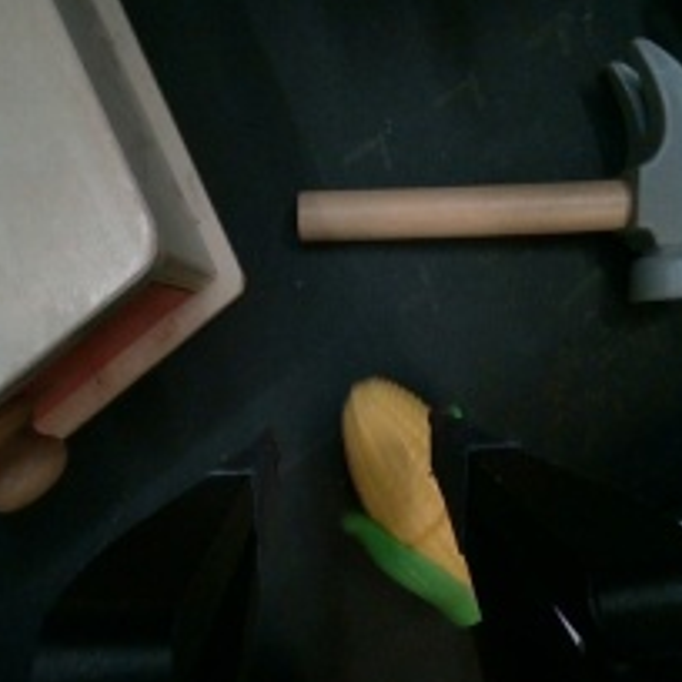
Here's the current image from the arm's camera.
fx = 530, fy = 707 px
| the hammer at (523, 205) range from camera | 19.8 cm. |
